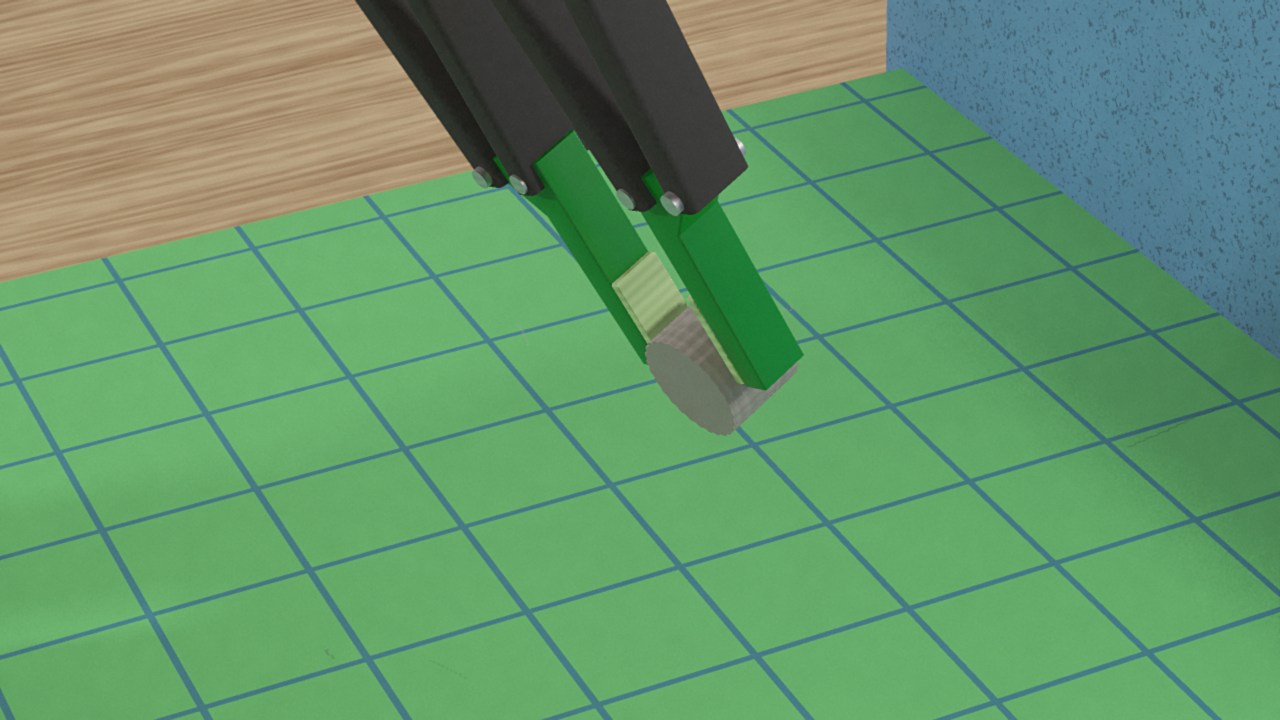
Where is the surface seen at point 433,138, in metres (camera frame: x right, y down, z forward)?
(-0.197, -0.211, 2.852)

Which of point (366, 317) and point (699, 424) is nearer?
point (699, 424)

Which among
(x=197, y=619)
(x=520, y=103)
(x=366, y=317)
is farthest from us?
(x=366, y=317)

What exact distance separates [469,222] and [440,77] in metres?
0.393

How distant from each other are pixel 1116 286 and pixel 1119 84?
6.4 cm

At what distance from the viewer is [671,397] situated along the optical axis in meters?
0.606

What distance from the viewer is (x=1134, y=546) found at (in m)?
0.817

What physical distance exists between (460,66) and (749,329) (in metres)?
0.075

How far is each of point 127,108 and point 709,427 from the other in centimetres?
239.6

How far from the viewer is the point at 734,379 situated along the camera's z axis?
23.11 inches

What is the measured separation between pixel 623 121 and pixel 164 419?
0.367 metres

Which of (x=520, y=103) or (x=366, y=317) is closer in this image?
(x=520, y=103)

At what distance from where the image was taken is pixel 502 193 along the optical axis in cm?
100.4

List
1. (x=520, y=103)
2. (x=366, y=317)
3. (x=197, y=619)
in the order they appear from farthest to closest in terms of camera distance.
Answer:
(x=366, y=317)
(x=197, y=619)
(x=520, y=103)

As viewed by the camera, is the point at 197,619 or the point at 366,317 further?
the point at 366,317

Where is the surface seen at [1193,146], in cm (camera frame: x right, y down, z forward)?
(16.9, -6.5, 91.2)

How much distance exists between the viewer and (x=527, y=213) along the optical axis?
3.252ft

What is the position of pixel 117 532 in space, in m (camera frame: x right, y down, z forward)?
(-0.146, 0.048, 0.837)

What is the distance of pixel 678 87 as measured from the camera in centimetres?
53.6

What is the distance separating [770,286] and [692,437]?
9.1 centimetres

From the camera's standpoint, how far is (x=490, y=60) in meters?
0.578

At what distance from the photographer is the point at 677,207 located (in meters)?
0.545

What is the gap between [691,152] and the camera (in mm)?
541
